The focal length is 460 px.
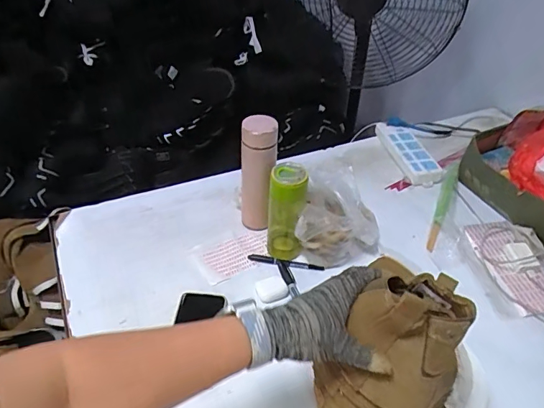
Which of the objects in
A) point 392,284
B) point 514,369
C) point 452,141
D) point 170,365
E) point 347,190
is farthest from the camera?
point 452,141

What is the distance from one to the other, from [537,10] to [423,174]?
0.687 meters

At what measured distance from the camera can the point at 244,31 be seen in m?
1.940

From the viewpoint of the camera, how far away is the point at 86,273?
0.891 m

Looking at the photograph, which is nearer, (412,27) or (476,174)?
(476,174)

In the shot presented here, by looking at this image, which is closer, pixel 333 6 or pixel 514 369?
pixel 514 369

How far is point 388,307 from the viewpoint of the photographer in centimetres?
44.9

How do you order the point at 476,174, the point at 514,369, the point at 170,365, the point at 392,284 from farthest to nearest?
the point at 476,174, the point at 514,369, the point at 392,284, the point at 170,365

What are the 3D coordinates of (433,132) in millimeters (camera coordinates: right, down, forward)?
(454, -201, 1291)

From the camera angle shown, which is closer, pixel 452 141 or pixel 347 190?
pixel 347 190

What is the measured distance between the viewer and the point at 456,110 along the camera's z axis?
160.4 centimetres

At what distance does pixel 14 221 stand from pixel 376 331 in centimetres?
149.7

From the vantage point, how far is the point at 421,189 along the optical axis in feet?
3.536

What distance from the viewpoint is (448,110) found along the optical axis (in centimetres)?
160.4

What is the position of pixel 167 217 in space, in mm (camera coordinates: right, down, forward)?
(-225, 29, 987)

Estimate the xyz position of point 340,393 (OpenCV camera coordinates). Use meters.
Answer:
(0.081, 0.223, 0.539)

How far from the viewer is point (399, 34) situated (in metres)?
1.416

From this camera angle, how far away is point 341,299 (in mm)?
501

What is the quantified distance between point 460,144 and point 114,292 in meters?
0.969

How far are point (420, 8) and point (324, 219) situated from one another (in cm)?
87.9

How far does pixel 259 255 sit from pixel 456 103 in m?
1.050

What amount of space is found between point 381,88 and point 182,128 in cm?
74.7

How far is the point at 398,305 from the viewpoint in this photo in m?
0.441
